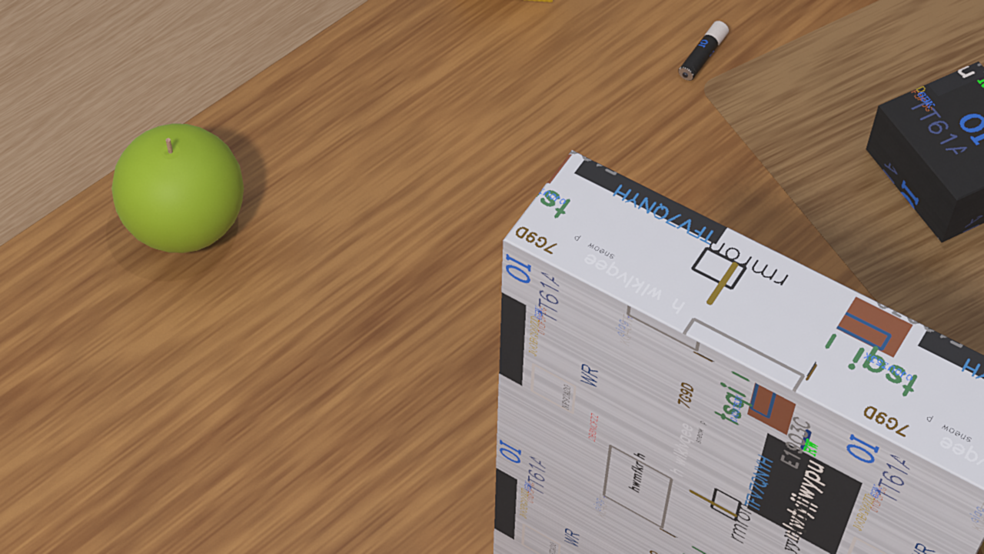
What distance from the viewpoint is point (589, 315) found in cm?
73.3

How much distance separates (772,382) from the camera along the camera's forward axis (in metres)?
0.695

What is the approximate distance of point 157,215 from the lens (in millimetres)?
1014

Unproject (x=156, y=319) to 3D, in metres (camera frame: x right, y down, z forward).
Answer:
(-0.183, 0.023, 1.036)

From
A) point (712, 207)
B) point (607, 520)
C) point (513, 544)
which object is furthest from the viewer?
point (712, 207)

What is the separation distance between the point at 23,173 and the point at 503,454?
115.1cm

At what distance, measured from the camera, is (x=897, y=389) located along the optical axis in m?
0.692

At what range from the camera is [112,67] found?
1976mm

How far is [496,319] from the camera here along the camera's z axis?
1039 millimetres

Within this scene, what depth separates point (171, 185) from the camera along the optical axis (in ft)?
3.316

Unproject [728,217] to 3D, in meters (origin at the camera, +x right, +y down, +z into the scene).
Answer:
(0.134, -0.034, 1.079)

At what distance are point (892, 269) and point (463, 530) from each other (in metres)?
0.288

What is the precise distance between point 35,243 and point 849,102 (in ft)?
1.568

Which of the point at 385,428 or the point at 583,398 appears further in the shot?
the point at 385,428

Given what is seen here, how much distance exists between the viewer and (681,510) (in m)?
0.809

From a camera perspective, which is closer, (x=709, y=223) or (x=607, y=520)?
(x=709, y=223)

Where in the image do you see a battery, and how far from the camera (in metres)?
(703,51), 1.134 metres

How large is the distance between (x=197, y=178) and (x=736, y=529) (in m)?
0.375
